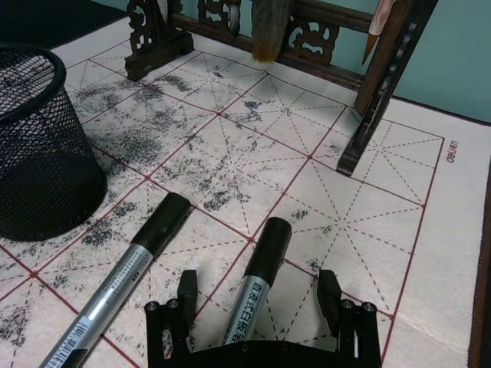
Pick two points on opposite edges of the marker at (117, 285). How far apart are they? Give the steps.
Actual size ≈ 1.6 cm
Edge pixels: (106, 277), (128, 294)
Size in the image = √((128 − 106)² + (294 − 277)²) = 28 px
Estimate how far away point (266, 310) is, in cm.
18.3
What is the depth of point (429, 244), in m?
0.215
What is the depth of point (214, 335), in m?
0.173
